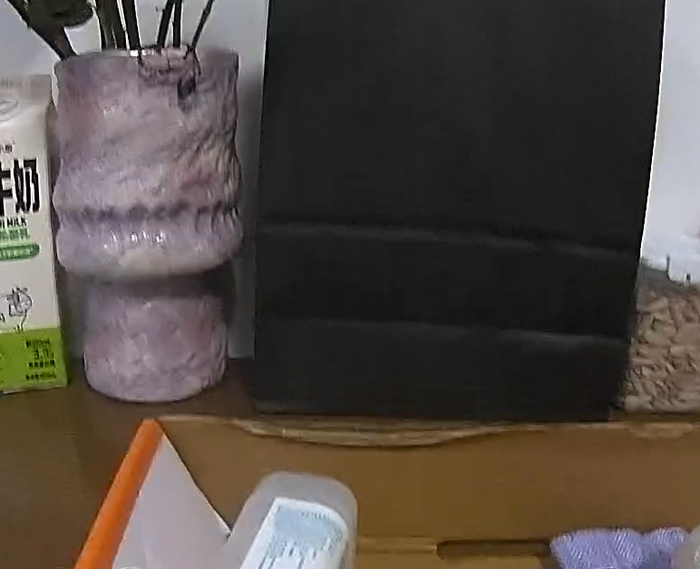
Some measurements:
The distance separating the surface at [23, 131] and the surface at [332, 405] is roughly 11.4 inches.
The extra depth of the surface at [332, 405] over the surface at [140, 94] is 2.6 inches.
Relative to the camera, the surface at [388, 220] sits at a depth of 17.0 inches.
The distance between the lens and the surface at [216, 314] is 19.0 inches.
The z-distance from the camera to the surface at [23, 131] is 16.8 inches.
The distance from the camera to the surface at [210, 202] comes out to 17.0 inches.
Along the camera's viewing axis, the surface at [121, 230] is 16.2 inches out.
Straight-line distance, the surface at [216, 314] to the surface at [121, 230]: 4.0 inches.
